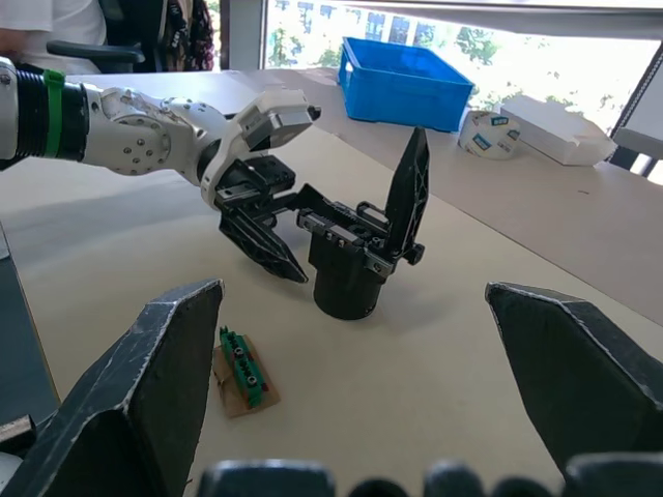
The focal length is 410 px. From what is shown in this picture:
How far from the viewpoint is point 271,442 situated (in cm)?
19.8

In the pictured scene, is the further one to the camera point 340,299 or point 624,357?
point 340,299

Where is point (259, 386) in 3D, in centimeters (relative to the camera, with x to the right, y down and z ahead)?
(-3.9, 7.6, 21.7)

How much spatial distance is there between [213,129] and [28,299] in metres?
0.175

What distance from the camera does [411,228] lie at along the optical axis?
24.2cm

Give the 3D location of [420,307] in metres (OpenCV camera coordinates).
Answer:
(0.063, 0.045, 0.291)

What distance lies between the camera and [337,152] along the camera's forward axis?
52.4 cm

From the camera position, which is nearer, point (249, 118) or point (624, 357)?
point (624, 357)

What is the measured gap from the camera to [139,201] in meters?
0.374

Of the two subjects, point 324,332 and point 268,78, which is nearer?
point 324,332

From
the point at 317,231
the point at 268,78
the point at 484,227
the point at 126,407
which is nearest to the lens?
the point at 126,407

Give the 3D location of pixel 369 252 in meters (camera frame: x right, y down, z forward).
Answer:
(0.023, 0.005, 0.249)

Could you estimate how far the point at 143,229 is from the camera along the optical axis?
33.9 cm

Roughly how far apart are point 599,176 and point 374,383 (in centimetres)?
53.5

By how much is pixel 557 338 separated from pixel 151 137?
0.994 ft

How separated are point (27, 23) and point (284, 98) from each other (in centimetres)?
119.8

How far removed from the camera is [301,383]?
8.98 inches

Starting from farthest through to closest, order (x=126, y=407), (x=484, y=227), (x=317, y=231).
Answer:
(x=484, y=227), (x=317, y=231), (x=126, y=407)

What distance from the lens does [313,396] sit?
0.729 ft

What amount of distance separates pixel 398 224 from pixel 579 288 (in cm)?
20.2

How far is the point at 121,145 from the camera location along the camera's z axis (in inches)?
11.58

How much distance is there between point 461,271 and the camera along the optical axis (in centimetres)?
33.7

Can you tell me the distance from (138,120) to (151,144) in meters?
0.020
